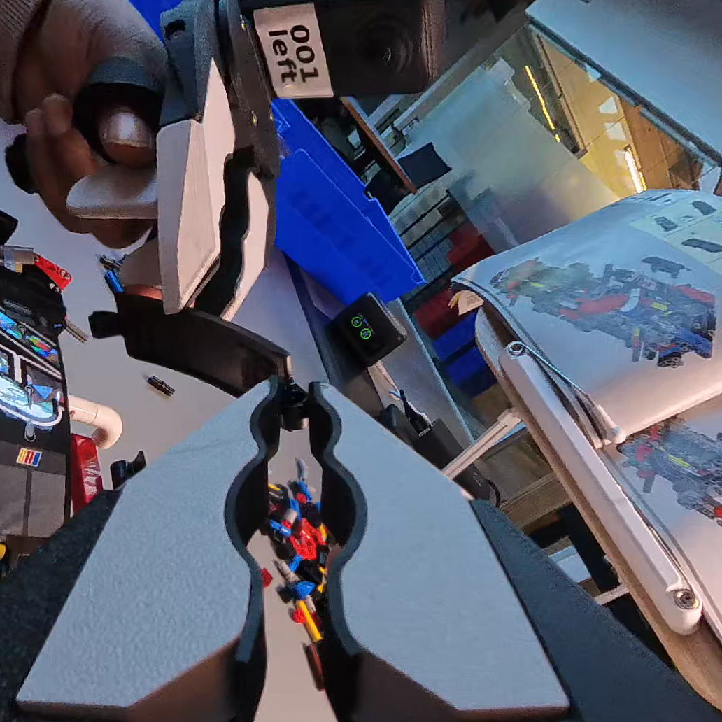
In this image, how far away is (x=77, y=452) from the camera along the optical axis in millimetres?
178

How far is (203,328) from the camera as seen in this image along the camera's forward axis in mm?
169

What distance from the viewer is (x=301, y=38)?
0.877 feet

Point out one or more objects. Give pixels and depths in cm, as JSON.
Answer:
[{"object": "panel", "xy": [203, 343], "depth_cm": 16.9}]

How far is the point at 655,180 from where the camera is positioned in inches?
214.25

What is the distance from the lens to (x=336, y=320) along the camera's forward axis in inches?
27.73

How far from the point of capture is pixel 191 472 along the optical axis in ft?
0.312

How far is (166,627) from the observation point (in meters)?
0.065
